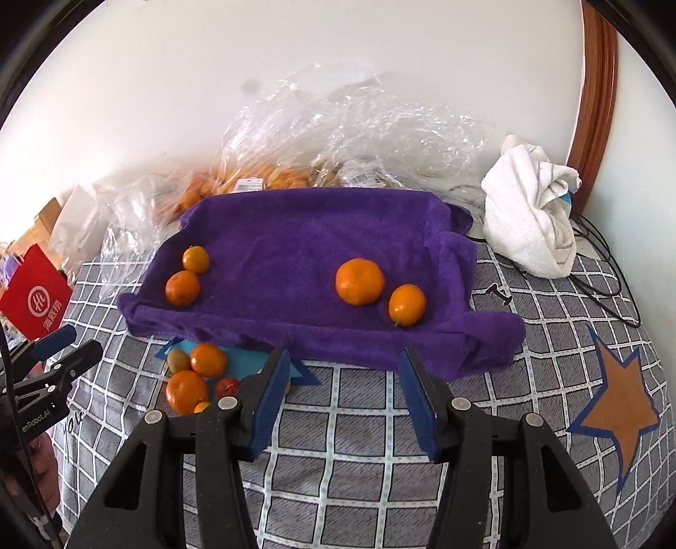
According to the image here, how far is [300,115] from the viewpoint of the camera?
0.34 meters

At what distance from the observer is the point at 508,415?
0.528 ft

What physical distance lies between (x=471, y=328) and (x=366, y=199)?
0.690 feet

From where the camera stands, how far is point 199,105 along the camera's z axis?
338 millimetres

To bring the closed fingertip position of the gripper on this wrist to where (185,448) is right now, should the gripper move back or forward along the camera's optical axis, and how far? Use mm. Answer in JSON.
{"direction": "back", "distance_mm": 70}

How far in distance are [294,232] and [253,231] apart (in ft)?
0.19

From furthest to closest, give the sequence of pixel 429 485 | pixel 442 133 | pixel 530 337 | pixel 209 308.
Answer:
pixel 442 133 → pixel 209 308 → pixel 530 337 → pixel 429 485

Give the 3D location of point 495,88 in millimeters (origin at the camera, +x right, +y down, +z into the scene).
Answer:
(262, -344, 292)

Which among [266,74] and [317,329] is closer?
[317,329]

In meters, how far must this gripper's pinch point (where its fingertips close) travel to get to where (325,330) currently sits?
0.06

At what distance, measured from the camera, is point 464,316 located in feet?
0.60

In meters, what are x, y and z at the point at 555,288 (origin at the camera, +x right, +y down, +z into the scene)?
(0.256, 0.001, 0.237)

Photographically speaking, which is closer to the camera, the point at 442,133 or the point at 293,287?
the point at 293,287

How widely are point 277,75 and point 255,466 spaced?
511mm

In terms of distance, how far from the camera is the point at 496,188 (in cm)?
27.6

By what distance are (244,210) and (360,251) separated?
17.8 centimetres

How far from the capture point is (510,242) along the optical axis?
24.3cm

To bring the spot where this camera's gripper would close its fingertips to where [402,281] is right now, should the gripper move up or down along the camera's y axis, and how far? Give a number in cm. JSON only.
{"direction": "up", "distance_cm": 4.2}

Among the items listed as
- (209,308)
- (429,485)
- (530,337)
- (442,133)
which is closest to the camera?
(429,485)

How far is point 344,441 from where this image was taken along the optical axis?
16.7 centimetres

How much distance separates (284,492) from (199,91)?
577mm

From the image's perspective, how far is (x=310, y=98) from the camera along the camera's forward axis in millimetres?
330

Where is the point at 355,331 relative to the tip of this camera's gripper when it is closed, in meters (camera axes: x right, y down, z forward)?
(0.008, -0.004, 0.060)

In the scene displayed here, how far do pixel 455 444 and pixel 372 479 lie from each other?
125 mm

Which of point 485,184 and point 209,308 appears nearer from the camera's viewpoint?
point 209,308

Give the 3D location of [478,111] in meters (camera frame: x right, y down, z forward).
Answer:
(0.237, -0.309, 0.332)

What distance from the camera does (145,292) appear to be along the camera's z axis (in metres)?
0.23
